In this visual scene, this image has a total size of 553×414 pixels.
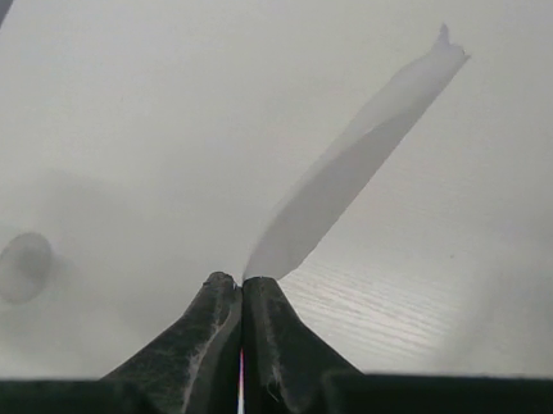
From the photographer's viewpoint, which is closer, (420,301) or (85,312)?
(420,301)

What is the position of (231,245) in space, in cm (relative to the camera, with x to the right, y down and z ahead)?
(-4.4, 3.8, 54.4)

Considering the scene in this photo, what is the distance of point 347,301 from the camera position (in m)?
0.484

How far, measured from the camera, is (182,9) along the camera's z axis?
676 mm

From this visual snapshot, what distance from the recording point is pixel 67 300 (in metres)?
0.595

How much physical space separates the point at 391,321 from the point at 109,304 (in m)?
0.293

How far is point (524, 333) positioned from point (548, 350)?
0.065 ft

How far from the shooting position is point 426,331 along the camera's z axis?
45.3 cm

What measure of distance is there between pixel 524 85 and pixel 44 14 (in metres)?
0.636

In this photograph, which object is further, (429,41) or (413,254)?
(429,41)

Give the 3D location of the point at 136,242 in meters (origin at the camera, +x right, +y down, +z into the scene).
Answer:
(-0.150, 0.039, 0.586)

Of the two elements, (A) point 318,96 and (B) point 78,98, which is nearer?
(A) point 318,96

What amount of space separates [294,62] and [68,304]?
358 mm

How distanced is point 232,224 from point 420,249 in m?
0.182

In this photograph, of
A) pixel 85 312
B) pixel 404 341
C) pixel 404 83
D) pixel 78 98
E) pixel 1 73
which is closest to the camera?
pixel 404 341

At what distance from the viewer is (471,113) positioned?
500 millimetres

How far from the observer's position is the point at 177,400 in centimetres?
6.6

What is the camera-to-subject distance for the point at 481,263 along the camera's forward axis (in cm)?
45.5

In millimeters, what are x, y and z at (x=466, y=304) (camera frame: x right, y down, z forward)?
(152, 78, 449)

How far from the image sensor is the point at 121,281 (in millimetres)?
578

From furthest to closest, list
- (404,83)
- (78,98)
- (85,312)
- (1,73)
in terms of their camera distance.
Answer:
(1,73) → (78,98) → (85,312) → (404,83)

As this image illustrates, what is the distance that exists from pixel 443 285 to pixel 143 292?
0.294m

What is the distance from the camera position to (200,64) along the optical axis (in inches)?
25.02
